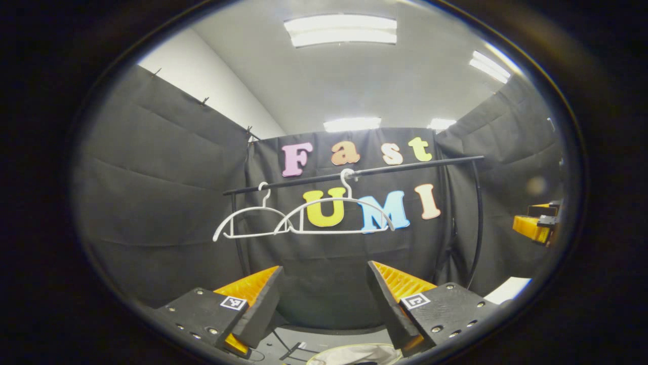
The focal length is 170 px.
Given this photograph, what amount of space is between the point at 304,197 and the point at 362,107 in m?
2.169

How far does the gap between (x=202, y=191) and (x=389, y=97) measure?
8.761 feet

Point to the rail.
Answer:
(354,174)

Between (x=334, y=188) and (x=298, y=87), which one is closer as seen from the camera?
(x=334, y=188)

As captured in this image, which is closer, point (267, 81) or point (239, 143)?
point (239, 143)

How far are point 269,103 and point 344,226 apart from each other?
2453mm

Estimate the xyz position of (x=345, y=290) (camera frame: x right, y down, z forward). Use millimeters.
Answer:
(142, 765, 820)

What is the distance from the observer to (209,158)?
0.858 metres

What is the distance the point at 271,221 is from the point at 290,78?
2.088 meters

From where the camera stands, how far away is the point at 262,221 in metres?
1.029

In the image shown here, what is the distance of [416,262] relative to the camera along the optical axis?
0.834 meters

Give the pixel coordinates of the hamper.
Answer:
[354, 353]

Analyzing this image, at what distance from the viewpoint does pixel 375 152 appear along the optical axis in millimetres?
1146

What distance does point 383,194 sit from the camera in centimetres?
101.6

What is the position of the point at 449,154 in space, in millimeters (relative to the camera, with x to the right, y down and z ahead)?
(1030, -283, 1007)

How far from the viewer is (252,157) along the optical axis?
3.995 ft

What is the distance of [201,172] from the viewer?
784 millimetres

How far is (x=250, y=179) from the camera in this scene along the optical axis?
1.145m
